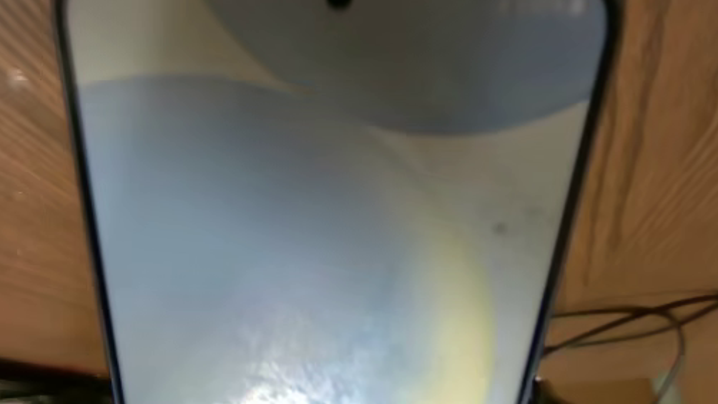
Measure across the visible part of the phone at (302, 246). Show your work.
Real size: about 7.8 cm
Opposite edges: (90, 246), (564, 246)
Apparent size = 564 - 90 = 474 px
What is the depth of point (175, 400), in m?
0.088
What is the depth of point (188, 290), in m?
0.079
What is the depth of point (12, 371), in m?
0.446
